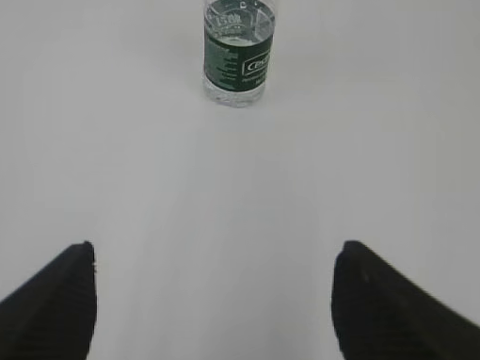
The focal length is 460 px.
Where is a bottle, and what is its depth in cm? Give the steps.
Location: (238, 40)
Endpoints: (203, 29), (274, 29)
Size in the image = 274 - 203 = 71 px
Actual size ~ 5.6 cm
Depth = focal length * actual size / size in the image = 460 * 5.6 / 71 = 36.3 cm
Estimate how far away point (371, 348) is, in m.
0.096
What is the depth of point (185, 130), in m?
0.413
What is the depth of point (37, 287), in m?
0.092
